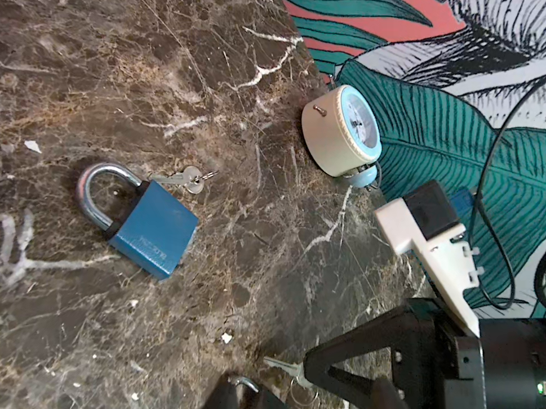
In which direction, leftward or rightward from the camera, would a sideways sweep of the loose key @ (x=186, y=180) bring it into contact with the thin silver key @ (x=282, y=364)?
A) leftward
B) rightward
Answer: B) rightward
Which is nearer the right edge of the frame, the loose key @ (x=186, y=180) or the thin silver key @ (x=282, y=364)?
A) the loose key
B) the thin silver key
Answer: B) the thin silver key
